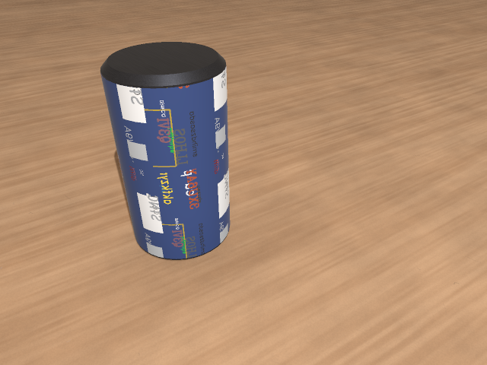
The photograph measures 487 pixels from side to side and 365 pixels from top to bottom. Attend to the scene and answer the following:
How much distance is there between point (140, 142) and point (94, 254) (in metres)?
0.098

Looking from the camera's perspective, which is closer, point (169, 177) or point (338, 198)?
point (169, 177)

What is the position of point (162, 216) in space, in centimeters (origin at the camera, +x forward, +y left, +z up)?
(22.6, 4.7, -2.0)

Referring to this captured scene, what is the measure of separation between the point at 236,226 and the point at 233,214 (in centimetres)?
1.4

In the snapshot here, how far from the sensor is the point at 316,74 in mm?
542

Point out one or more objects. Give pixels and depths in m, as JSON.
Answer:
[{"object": "can", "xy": [172, 144], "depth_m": 0.199}]

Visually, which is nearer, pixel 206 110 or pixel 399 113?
pixel 206 110

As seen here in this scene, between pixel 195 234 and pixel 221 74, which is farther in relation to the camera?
pixel 195 234

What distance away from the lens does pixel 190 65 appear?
0.638 feet

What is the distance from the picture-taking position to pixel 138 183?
21.8 cm

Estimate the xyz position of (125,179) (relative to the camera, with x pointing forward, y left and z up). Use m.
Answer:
(0.228, 0.069, 0.002)

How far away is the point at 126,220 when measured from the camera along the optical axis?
284mm

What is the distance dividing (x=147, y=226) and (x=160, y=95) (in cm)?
8.7

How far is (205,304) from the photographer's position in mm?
223

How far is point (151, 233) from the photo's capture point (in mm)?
237

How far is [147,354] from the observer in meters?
0.197

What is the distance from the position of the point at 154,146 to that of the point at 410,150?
0.264m

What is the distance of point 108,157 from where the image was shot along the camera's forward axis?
35.7cm
